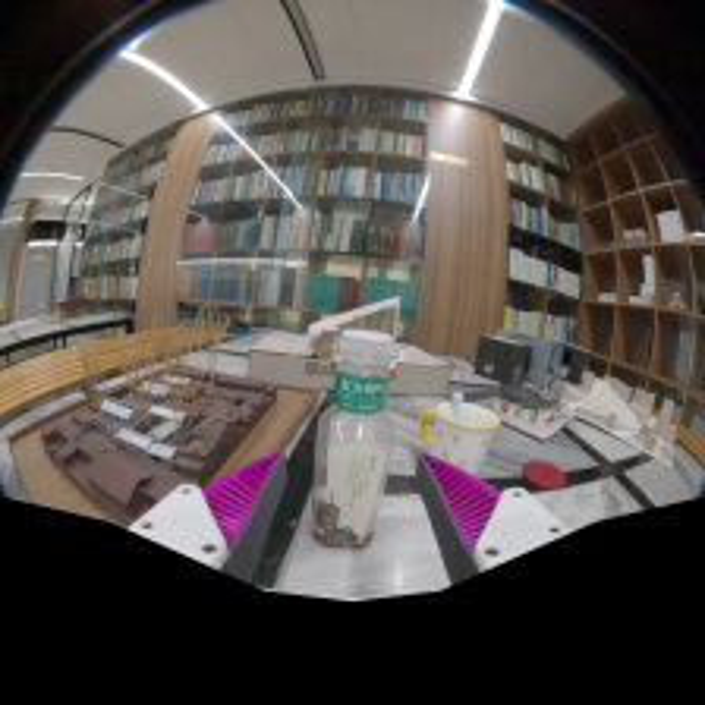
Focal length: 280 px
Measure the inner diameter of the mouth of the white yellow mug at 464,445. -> 0.086 metres.
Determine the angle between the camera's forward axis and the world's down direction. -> 79°.
